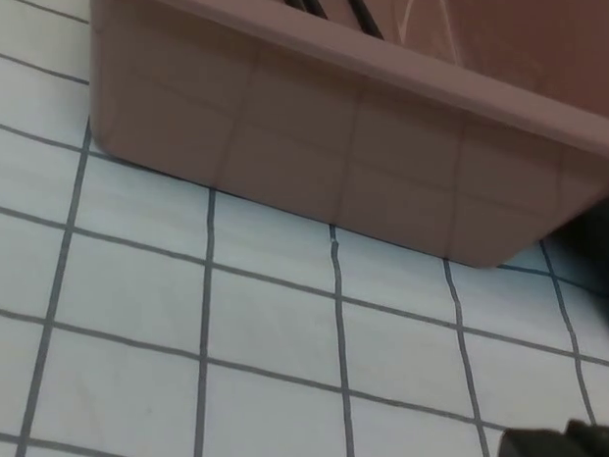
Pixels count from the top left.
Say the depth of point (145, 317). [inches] 10.6
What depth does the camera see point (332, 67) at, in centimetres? 26.5
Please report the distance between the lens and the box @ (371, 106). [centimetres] 27.8
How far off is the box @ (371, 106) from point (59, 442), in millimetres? 137
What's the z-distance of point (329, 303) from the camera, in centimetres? 30.6
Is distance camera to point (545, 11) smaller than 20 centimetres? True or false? false
